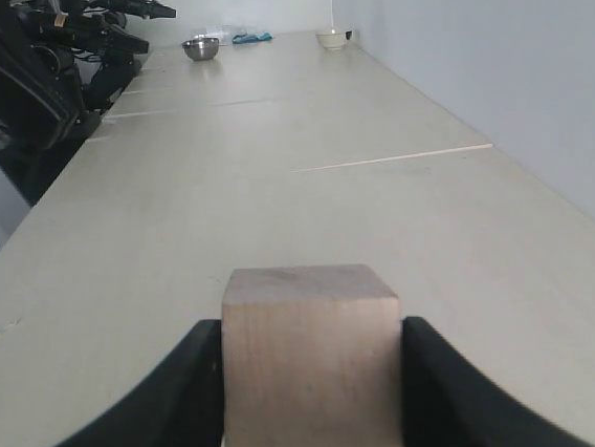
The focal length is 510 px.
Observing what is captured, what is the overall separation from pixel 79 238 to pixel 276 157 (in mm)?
321

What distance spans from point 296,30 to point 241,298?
6.366ft

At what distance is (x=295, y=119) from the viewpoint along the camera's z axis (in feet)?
3.301

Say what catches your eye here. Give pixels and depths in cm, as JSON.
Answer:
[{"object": "small pale bowl", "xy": [333, 39], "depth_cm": 158.6}, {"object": "metal bowl", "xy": [201, 49], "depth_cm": 166.0}, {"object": "small cube", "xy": [312, 371], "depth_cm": 10.5}]

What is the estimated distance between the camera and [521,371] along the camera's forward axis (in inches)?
15.80

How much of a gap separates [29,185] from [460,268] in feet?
3.704

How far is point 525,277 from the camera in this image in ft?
1.644

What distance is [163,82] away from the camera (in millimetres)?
1445

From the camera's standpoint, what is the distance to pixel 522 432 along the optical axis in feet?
0.236

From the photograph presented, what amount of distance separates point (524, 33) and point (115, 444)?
2.353 ft

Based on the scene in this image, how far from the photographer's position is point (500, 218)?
0.599 m

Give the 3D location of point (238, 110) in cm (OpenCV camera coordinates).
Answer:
(-12.7, -24.1, 110.4)

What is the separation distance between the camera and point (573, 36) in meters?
0.562

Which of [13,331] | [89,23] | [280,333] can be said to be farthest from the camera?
[89,23]

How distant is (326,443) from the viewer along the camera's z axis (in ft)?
0.345

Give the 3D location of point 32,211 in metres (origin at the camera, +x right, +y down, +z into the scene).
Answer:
(-0.384, -0.018, 0.763)

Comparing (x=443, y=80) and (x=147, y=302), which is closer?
(x=147, y=302)

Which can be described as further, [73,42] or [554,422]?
[73,42]
